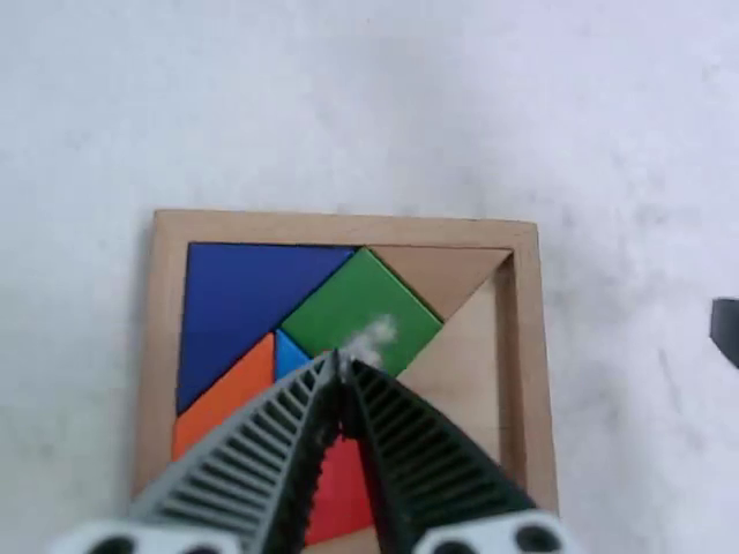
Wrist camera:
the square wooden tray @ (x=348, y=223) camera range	14.6cm.
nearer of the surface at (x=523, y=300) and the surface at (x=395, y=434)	The surface at (x=395, y=434).
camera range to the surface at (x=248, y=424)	9.6cm.
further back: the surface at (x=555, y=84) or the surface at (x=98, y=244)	The surface at (x=555, y=84).
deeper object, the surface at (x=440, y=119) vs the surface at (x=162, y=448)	The surface at (x=440, y=119).
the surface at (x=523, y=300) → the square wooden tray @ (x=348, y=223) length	5.5cm.
